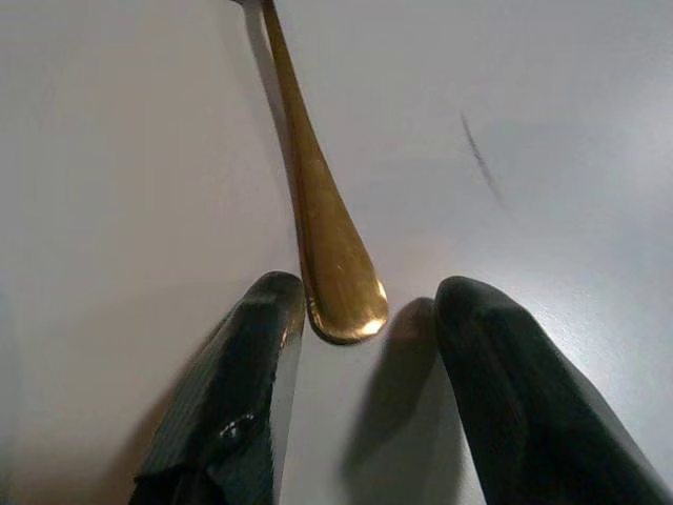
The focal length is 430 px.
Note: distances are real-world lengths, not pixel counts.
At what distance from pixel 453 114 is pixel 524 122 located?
0.02m

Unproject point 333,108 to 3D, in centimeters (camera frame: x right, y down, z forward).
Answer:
(-0.1, -4.3, 12.4)

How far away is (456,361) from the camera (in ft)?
0.29

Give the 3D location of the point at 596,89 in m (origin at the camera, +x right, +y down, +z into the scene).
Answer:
(0.083, -0.054, 0.137)

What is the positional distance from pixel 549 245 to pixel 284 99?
0.08m

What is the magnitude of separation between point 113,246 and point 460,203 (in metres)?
0.09

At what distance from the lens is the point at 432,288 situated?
107mm

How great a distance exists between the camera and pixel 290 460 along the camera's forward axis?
0.295ft

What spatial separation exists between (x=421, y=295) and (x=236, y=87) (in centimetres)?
8.0

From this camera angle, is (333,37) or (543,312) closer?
(543,312)

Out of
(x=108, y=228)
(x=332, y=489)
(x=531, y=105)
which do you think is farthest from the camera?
(x=531, y=105)

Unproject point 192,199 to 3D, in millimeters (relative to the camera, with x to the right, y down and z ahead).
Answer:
(-38, -15, 112)

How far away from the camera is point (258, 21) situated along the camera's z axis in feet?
0.45

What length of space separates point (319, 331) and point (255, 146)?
0.179 ft

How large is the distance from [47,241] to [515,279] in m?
0.12

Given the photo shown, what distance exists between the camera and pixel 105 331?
100 mm

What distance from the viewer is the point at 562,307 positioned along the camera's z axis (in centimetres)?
10.6

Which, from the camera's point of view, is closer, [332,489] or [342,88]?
[332,489]

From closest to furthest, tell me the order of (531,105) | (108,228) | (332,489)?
(332,489) → (108,228) → (531,105)

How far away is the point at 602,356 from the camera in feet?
0.33

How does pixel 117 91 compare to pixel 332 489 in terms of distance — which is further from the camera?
pixel 117 91

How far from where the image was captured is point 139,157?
11.5cm

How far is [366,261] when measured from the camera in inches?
4.22
